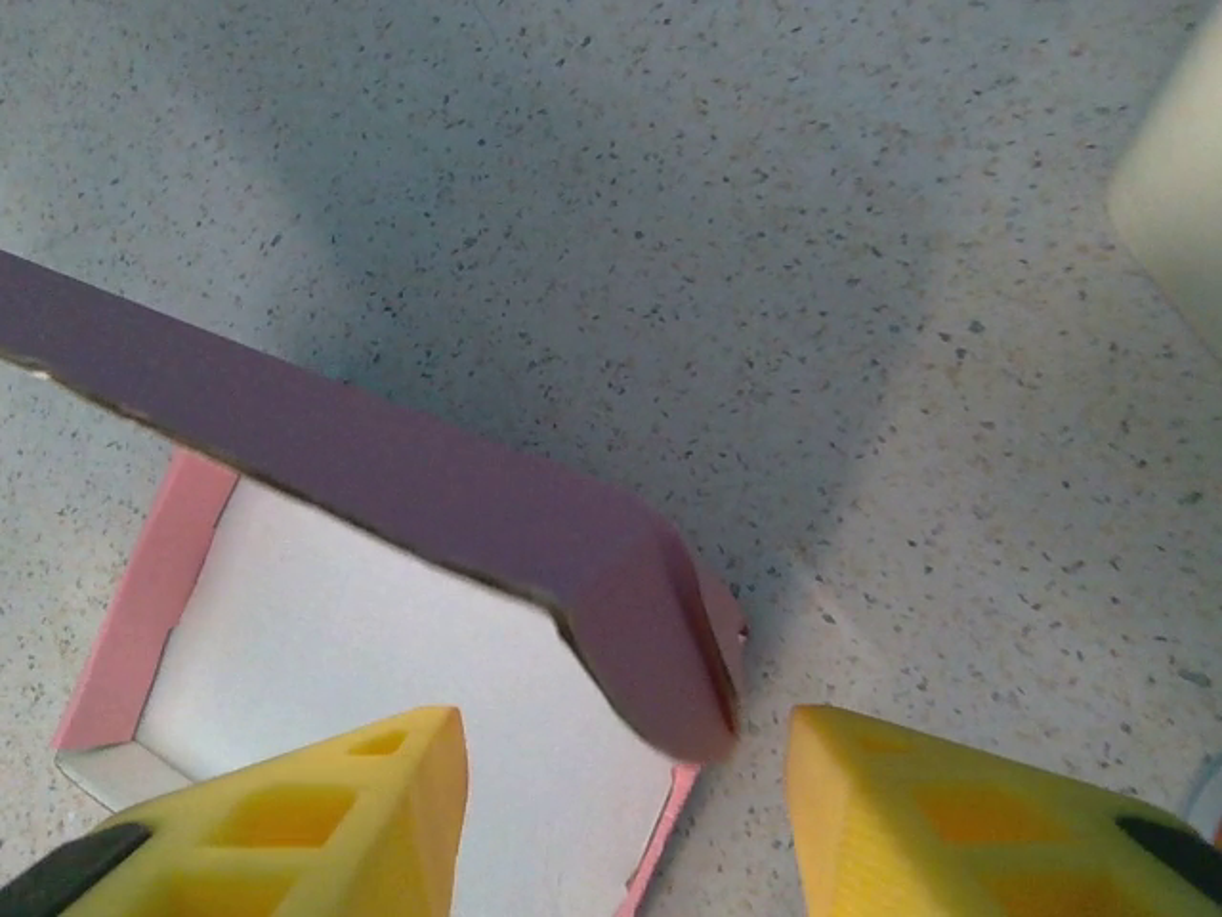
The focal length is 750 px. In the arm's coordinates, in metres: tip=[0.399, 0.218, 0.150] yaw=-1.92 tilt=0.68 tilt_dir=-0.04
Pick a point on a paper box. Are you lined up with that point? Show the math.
Paper box: pixel (350, 562)
Spot straight below the gripper: (730, 665)
Error right in the picture ≈ -0.132 m
Error up in the picture ≈ 0.033 m
Picture right, in the arm's axes = (cos(yaw), sin(yaw)) = (cos(-1.92), sin(-1.92)) = (-0.342, -0.940)
Picture up, in the arm's axes = (-sin(yaw), cos(yaw)) = (0.940, -0.342)
Move = error right × picture right + error up × picture up = -0.132 × (-0.342, -0.940) + 0.033 × (0.940, -0.342) = (0.076, 0.113) m
Goal = tip + move = (0.399, 0.218) + (0.076, 0.113) = (0.475, 0.331) m
Length of the move = √(0.076² + 0.113²) = 0.136 m
Lined up (within 0.02 m)? 0.136 ≥ 0.02, so no
